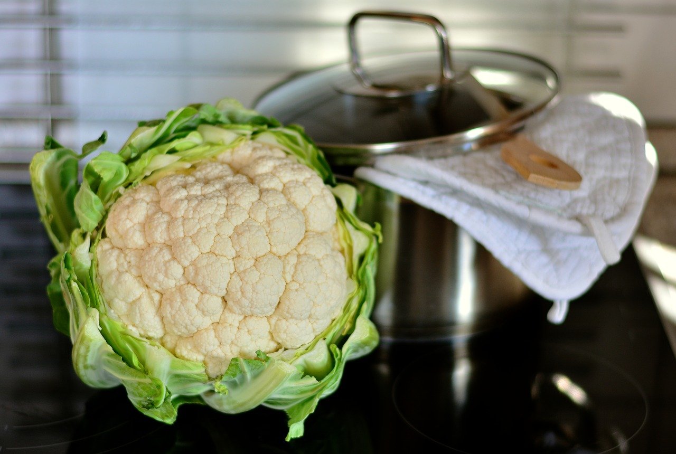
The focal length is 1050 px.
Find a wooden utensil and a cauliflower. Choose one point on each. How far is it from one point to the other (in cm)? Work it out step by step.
Wooden utensil: pixel (538, 164), depth ~ 71.8 cm
Cauliflower: pixel (209, 264), depth ~ 65.5 cm
Difference in the image plane ~ 22.8 cm
Depth difference = 71.8 - 65.5 = 6.3 cm
Distance = sqrt(difference in the image plane**2 + depth difference**2) = sqrt(22.8**2 + 6.3**2) = 23.7 cm
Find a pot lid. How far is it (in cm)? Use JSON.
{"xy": [412, 95], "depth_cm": 78.1}
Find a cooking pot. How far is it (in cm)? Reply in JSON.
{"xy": [419, 125], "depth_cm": 74.8}
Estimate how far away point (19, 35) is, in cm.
101.7
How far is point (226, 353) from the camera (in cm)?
66.4
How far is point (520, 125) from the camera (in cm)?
77.7
